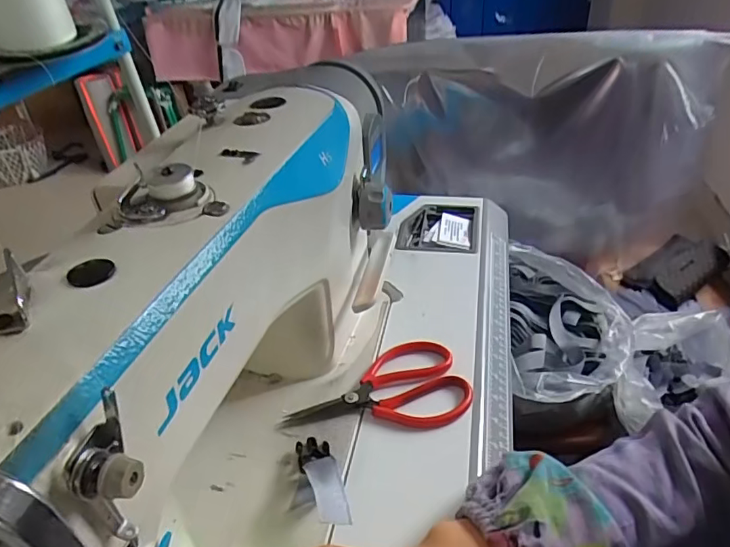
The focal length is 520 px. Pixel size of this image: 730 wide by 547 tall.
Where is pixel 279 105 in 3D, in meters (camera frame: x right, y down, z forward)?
(-0.066, -0.130, 0.407)

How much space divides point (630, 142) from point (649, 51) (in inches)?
5.88

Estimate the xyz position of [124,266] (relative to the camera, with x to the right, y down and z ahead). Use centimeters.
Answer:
(-11.2, -0.3, 24.3)

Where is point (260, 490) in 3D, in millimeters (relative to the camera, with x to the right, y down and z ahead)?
(-79, 164, 396)

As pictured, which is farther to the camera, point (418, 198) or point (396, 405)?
point (418, 198)

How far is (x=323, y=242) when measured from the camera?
0.467 meters

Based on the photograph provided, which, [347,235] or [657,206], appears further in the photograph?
[657,206]

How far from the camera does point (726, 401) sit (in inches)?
13.71

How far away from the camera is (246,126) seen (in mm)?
374

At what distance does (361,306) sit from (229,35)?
2206mm

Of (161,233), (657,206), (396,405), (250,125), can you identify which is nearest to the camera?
(161,233)

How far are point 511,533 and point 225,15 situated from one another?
7.902ft

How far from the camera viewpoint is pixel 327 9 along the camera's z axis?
2.130 meters

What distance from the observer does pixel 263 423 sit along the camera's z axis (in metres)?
0.446

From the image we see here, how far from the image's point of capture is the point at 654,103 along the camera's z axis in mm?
881

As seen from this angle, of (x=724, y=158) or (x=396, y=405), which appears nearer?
(x=396, y=405)

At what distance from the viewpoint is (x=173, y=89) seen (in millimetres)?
2468

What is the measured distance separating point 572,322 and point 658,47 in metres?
0.466

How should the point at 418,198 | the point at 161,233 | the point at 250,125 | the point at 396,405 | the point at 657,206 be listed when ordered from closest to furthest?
the point at 161,233 < the point at 250,125 < the point at 396,405 < the point at 418,198 < the point at 657,206

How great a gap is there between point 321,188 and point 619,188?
2.603 ft

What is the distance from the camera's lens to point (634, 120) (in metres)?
0.901

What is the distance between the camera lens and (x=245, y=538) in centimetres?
36.8

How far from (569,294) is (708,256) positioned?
1.805 ft
